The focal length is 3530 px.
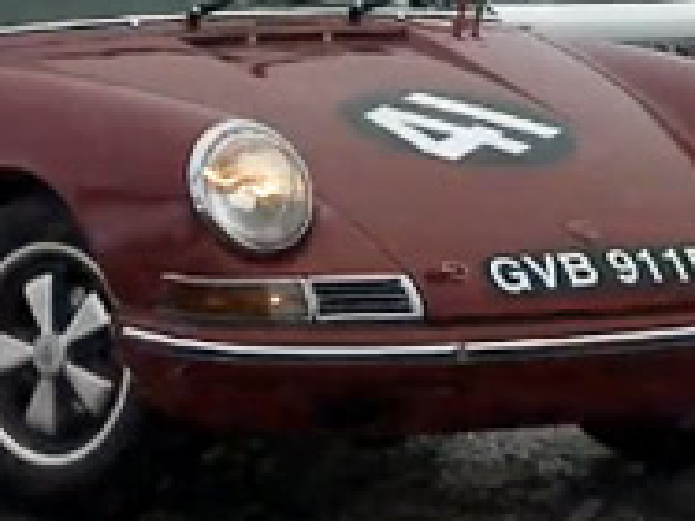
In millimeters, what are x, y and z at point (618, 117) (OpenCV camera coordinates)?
(518, -275, 6756)

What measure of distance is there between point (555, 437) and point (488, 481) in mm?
492

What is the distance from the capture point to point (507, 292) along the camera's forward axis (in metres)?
6.19

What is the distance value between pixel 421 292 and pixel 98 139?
688 millimetres

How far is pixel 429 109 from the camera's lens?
21.7 ft

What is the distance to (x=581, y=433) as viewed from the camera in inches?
287

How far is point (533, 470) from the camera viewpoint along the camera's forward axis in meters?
6.96

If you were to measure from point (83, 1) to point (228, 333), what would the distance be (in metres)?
1.29

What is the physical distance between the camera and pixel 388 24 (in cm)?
726

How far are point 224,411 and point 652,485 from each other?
3.43ft

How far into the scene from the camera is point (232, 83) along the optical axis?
6610 mm

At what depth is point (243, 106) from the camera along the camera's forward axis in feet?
21.2

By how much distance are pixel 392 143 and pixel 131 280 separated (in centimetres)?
54

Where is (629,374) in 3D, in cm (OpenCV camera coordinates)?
(50, 20, 627)

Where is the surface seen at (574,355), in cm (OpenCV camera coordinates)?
(40, 17, 618)

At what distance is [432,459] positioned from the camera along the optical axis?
706 centimetres

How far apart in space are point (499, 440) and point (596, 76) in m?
0.80

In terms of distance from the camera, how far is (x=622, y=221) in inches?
252
